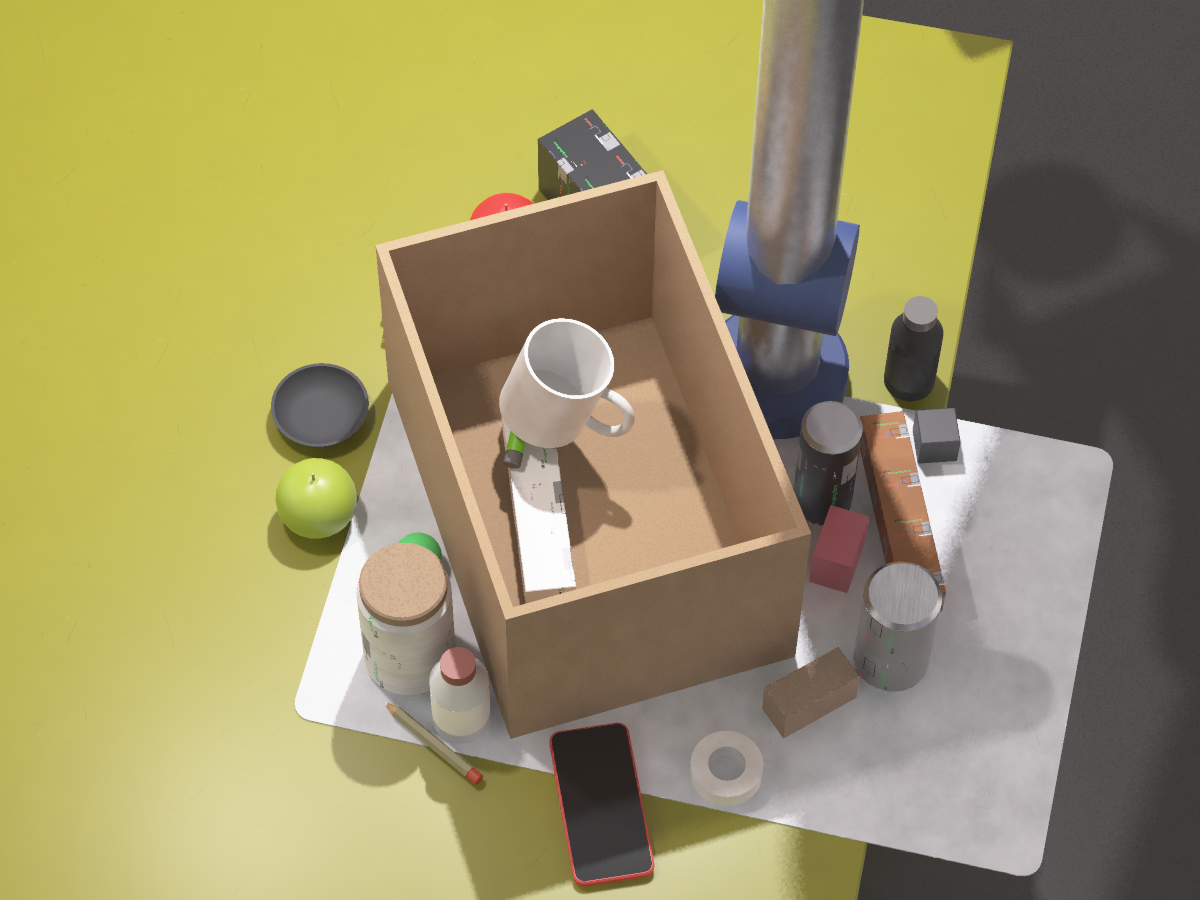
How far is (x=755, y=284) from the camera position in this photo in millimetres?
2772

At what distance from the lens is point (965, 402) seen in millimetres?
3747

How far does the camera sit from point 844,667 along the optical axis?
2.775 meters

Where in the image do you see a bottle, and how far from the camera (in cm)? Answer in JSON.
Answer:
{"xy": [460, 696], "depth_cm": 271.6}

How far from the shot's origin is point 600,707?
2.789 meters

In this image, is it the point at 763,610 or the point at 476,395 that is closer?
the point at 763,610

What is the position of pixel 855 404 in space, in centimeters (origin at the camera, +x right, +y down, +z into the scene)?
(23.3, -4.2, 295.9)

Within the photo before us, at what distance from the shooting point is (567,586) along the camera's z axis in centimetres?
281.6

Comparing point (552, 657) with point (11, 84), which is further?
point (11, 84)

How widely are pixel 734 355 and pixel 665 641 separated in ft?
0.810

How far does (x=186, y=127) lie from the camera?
122.63 inches

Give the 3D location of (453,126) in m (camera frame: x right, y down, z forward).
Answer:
(-0.141, -0.311, 3.118)

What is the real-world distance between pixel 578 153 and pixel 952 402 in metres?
0.887

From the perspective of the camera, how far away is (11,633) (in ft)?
9.301

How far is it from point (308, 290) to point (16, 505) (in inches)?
13.42

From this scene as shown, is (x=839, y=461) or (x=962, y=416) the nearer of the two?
(x=839, y=461)

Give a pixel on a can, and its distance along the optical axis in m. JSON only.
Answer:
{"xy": [827, 459], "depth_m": 2.790}

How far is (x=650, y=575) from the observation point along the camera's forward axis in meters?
2.617

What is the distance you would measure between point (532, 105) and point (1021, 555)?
662 mm
